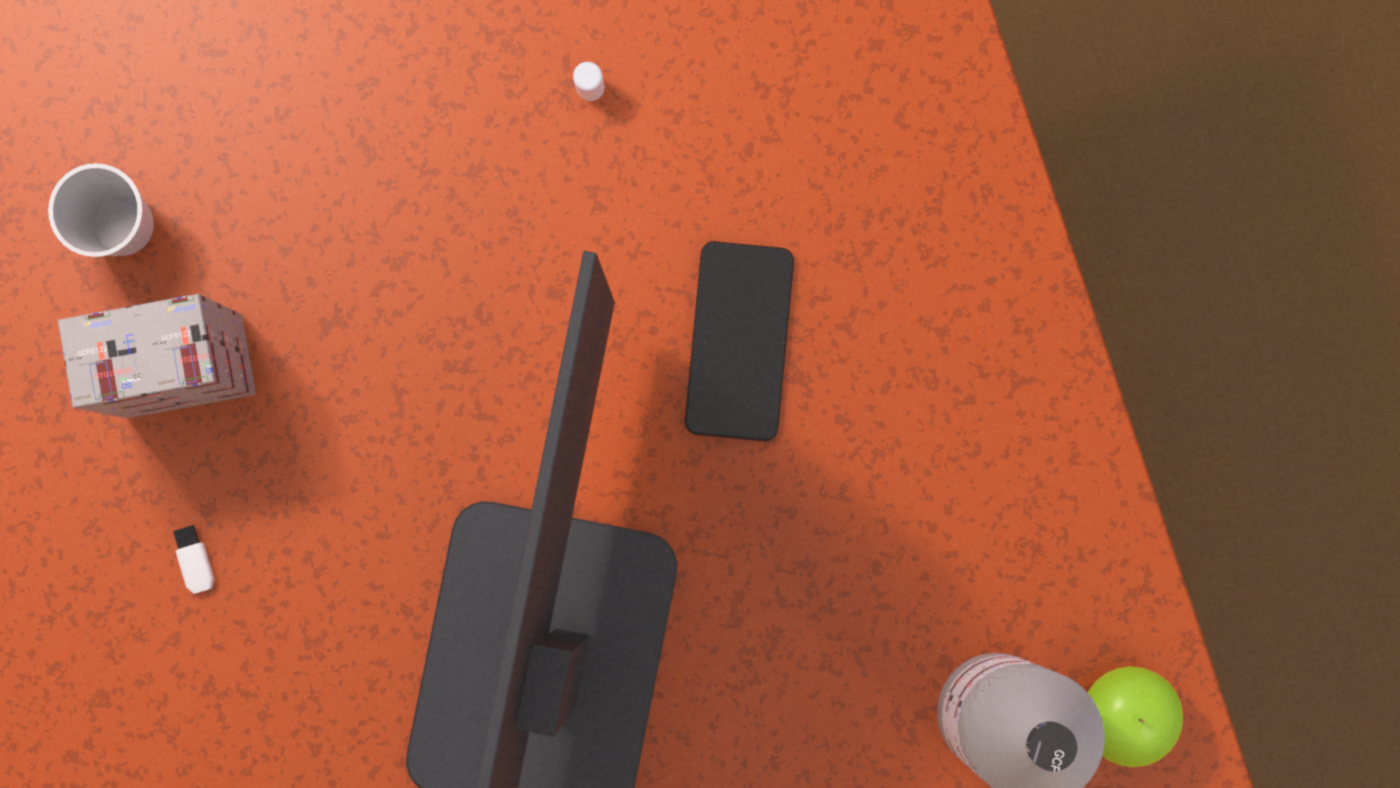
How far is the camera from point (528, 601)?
1.542 metres

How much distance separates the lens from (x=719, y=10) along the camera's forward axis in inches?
76.77

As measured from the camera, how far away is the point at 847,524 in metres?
1.929

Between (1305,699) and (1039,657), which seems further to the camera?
(1305,699)

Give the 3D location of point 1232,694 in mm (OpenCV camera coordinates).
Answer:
(576, 325, 2805)

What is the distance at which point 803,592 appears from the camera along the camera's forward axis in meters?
1.927

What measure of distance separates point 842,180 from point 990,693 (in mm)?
445

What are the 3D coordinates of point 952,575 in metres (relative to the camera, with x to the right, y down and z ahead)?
(0.188, 0.135, 1.927)

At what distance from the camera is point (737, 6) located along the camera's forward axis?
195.0 cm

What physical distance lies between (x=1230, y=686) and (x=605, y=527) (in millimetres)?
1117

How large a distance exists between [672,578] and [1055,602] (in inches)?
11.22

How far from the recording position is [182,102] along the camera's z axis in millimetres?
1946

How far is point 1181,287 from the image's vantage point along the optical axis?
2.829m

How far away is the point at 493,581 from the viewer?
1.917m

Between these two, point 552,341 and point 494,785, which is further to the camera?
point 552,341

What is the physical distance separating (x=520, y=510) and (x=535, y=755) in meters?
0.181

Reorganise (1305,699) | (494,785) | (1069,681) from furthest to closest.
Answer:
(1305,699) > (1069,681) > (494,785)
